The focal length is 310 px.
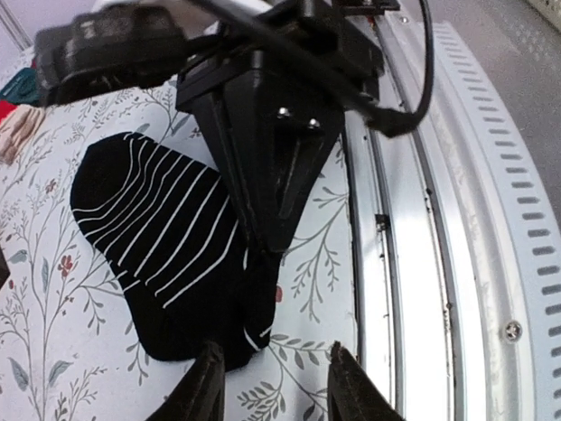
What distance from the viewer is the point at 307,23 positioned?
0.10 m

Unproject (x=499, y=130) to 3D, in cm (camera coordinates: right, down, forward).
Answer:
(15.1, -5.4, 17.1)

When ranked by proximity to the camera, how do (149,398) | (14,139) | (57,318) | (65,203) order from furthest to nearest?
(14,139) → (65,203) → (57,318) → (149,398)

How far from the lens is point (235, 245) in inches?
6.05

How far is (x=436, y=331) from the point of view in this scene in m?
0.12

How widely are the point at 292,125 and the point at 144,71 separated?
0.223 feet

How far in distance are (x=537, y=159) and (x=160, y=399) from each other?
0.27 meters

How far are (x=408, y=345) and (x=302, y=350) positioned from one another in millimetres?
49

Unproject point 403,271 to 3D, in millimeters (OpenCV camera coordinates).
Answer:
(60, 30, 142)

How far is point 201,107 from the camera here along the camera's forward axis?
14.0 centimetres

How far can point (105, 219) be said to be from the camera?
0.595ft

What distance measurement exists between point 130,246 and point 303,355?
4.53 inches

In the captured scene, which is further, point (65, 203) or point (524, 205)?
point (65, 203)

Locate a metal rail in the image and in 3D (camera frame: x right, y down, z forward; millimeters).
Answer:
(440, 265), at (81, 28, 140)

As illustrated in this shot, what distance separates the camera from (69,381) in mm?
133

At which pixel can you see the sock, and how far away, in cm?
(155, 245), 16.3 cm

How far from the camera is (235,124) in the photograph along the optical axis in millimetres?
125

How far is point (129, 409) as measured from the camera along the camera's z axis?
0.12 m

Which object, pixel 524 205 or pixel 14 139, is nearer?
pixel 524 205
